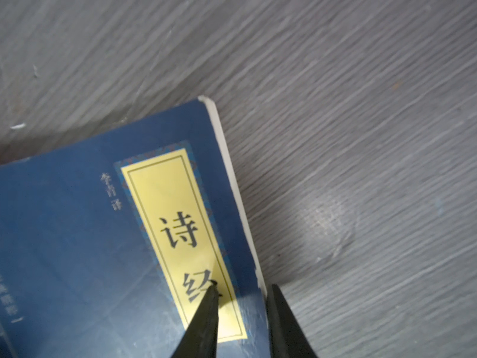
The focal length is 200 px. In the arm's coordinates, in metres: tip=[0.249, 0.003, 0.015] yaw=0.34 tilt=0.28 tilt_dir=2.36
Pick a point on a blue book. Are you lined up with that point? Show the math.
Blue book: pixel (110, 224)
Going straight down, the gripper lands at: (242, 294)
Gap right in the image ≈ -0.057 m
Gap up in the image ≈ 0.033 m
Image right, in the arm's axes = (cos(yaw), sin(yaw)) = (cos(0.34), sin(0.34)) = (0.943, 0.333)
Image up, in the arm's axes = (-sin(yaw), cos(yaw)) = (-0.333, 0.943)
Move = gap right × image right + gap up × image up = -0.057 × (0.943, 0.333) + 0.033 × (-0.333, 0.943) = (-0.065, 0.012) m
Target = tip + move = (0.249, 0.003) + (-0.065, 0.012) = (0.184, 0.015) m
Length of the move = √((-0.065)² + 0.012²) = 0.066 m
Lined up (within 0.02 m)? 0.066 ≥ 0.02, so no
